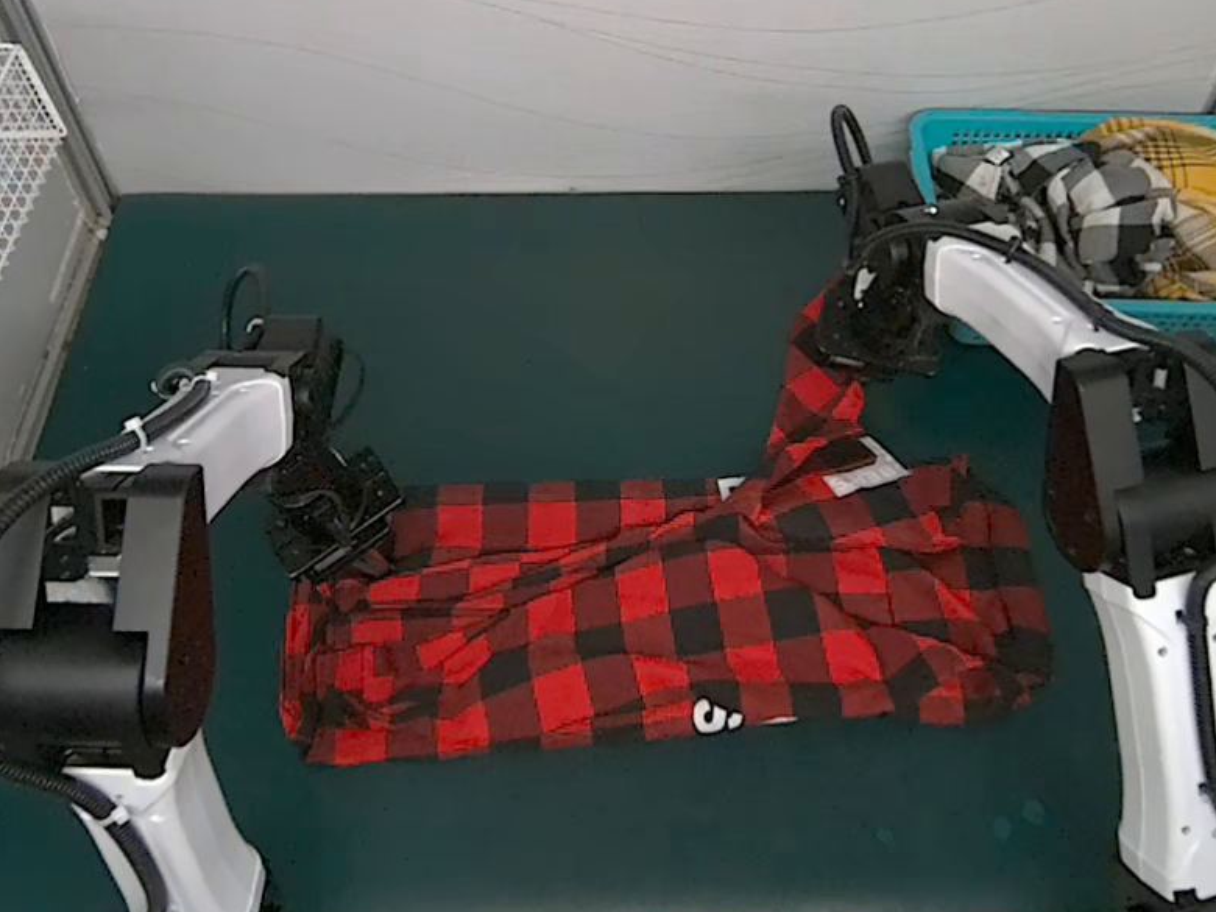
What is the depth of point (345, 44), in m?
1.12
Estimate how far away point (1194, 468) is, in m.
0.64
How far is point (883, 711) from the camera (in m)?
0.86
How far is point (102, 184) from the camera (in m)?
1.25
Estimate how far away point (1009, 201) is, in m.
1.16
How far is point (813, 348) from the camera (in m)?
0.98
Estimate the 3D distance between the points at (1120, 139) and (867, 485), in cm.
46.9
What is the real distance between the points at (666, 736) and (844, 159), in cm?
47.4
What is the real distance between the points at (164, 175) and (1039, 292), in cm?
93.9
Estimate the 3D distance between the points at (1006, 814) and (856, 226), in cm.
45.4
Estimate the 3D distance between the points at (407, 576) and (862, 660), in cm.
36.8
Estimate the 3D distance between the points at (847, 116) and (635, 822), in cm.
59.1
